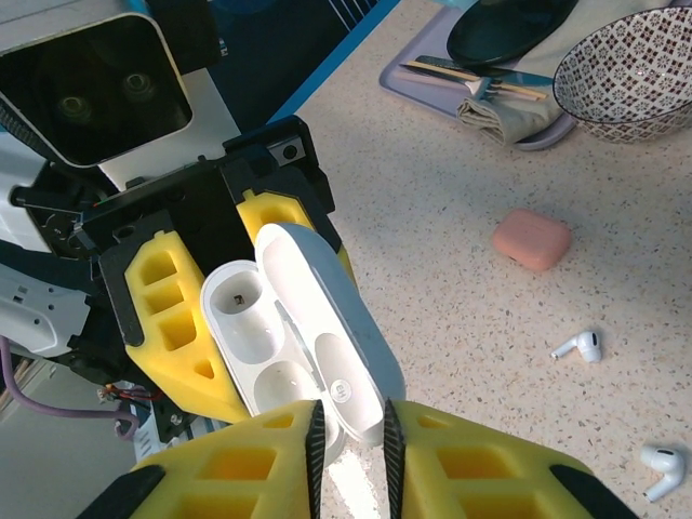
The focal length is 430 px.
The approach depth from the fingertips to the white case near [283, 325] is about 2.8 cm.
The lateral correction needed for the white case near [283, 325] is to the left.
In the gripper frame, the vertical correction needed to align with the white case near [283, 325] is 0.6 cm up.
